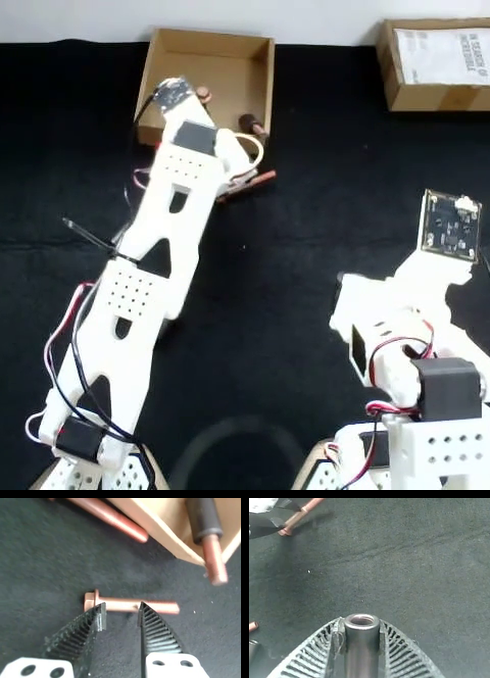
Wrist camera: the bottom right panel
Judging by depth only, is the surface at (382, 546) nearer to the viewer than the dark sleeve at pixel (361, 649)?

no

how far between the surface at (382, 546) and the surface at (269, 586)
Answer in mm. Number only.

146

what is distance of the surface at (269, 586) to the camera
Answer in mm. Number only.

289

